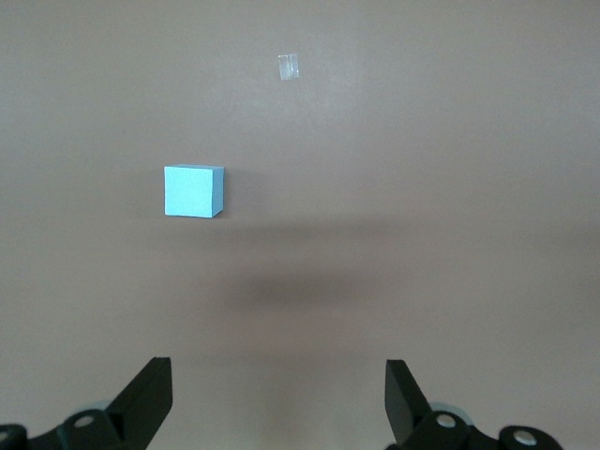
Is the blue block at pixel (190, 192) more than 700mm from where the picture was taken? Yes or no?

No

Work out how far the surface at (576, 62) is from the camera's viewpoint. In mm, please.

461mm

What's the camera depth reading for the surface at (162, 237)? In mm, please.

517mm

